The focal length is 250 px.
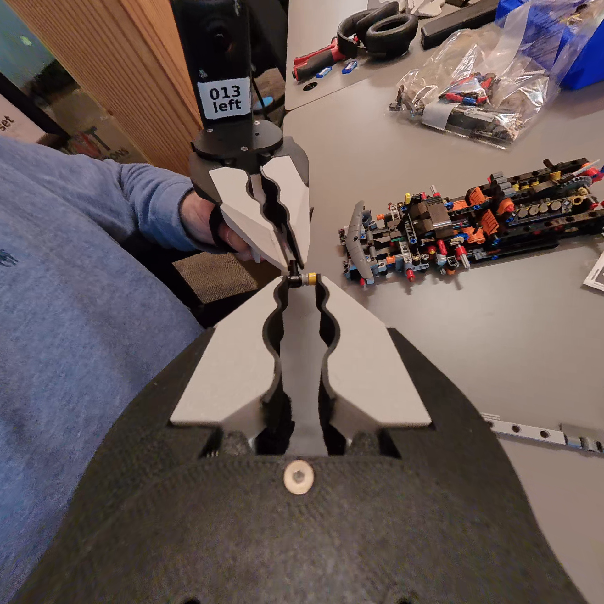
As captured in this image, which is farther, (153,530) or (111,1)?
(111,1)

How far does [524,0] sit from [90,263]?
0.679 m

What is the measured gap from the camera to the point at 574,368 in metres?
0.196

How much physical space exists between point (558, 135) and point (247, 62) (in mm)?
361

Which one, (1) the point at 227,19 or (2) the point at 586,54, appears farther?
(2) the point at 586,54

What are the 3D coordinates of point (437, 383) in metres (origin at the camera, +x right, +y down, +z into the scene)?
(0.039, 0.023, 0.073)

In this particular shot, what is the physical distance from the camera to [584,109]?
302 millimetres

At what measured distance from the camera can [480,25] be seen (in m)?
0.454

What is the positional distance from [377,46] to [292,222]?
0.586 m

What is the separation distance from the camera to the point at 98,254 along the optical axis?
268mm

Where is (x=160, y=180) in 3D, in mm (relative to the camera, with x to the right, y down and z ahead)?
(-186, -159, 332)

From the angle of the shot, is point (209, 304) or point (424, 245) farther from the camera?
point (209, 304)

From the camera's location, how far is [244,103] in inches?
8.28

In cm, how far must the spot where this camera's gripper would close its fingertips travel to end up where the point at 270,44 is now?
91.0

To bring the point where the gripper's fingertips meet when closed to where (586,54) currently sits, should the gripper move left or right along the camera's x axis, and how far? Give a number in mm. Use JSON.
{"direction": "right", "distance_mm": 319}

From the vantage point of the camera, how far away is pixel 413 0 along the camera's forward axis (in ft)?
1.844

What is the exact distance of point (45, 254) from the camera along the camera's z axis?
228mm

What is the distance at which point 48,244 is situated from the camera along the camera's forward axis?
23.6cm

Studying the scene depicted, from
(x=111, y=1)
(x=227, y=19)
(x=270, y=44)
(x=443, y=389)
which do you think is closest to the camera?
(x=443, y=389)

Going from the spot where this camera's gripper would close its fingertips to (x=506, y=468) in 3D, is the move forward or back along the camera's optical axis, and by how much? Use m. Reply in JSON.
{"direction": "back", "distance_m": 0.098}

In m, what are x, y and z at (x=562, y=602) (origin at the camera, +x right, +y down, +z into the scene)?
(0.040, 0.046, 0.039)

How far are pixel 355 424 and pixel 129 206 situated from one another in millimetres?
392

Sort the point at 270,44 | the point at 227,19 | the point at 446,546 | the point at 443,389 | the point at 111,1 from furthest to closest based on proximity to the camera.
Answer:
the point at 270,44 > the point at 111,1 > the point at 227,19 > the point at 443,389 > the point at 446,546

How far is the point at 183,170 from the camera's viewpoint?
56.7 centimetres

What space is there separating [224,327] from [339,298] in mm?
50

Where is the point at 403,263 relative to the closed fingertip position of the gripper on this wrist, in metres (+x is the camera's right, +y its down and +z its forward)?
(0.106, -0.025, 0.114)

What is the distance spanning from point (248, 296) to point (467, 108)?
43.3 cm
